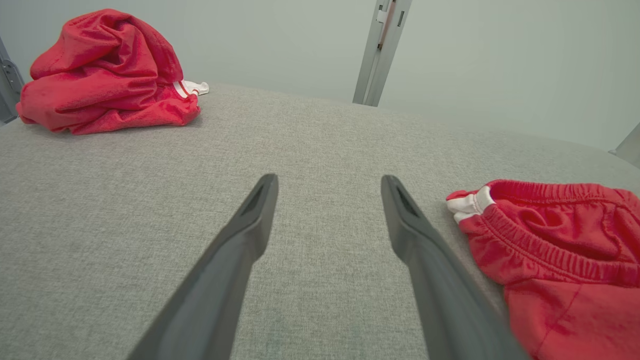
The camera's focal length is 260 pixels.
How far into the scene is pixel <286, 222>, counting from the camera? Give it in centimeters. Answer in JSON.
Answer: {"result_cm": 21.5}
Measure pixel <452, 143> to pixel <560, 304>, straight line. Give it in centimeters. Answer in JSON.
Answer: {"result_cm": 25.9}
What's the camera depth reading for pixel <452, 143>? Give it in centimeters. Answer in JSON.
Answer: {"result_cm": 37.0}
Of pixel <150, 277> and pixel <124, 345>, which is a longer way from the camera? Answer in JSON.
Answer: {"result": "pixel <150, 277>"}
